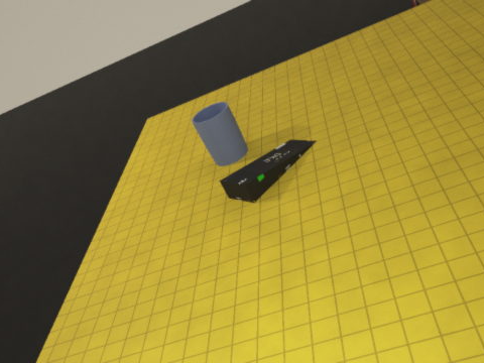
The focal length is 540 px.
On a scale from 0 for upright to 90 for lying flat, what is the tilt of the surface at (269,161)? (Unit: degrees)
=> 78°.
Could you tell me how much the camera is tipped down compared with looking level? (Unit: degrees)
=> 27°.
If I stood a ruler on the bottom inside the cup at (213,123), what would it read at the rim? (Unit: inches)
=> 3 inches.
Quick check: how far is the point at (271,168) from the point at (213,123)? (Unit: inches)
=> 6 inches.
